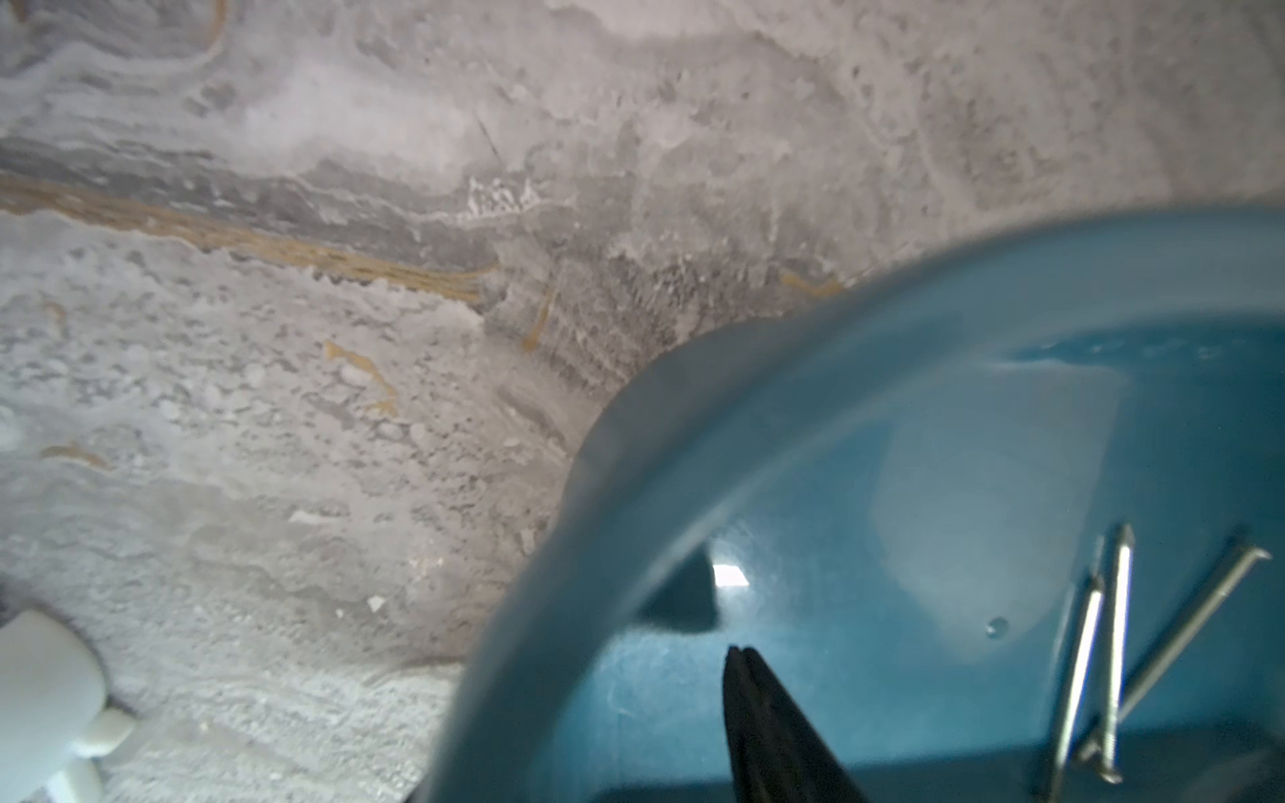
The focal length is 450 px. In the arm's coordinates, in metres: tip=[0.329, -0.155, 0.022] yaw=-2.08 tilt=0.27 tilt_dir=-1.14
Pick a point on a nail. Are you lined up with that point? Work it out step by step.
Nail: pixel (1068, 706)
Going straight down, the gripper lands at: (633, 658)
Gap right in the picture ~ 0.119 m
Gap up in the picture ~ -0.032 m
Picture right, in the arm's axes = (cos(yaw), sin(yaw)) = (cos(-2.08), sin(-2.08)) = (-0.487, -0.873)
Picture up, in the arm's axes = (-sin(yaw), cos(yaw)) = (0.873, -0.487)
Move = gap right * picture right + gap up * picture up = 0.119 * (-0.487, -0.873) + (-0.032) * (0.873, -0.487) = (-0.086, -0.088) m
New position = tip + move = (0.329, -0.155) + (-0.086, -0.088) = (0.243, -0.243) m
Length of the move = sqrt((-0.086)**2 + (-0.088)**2) = 0.123 m
Lined up (within 0.02 m)? 0.123 >= 0.02, so no
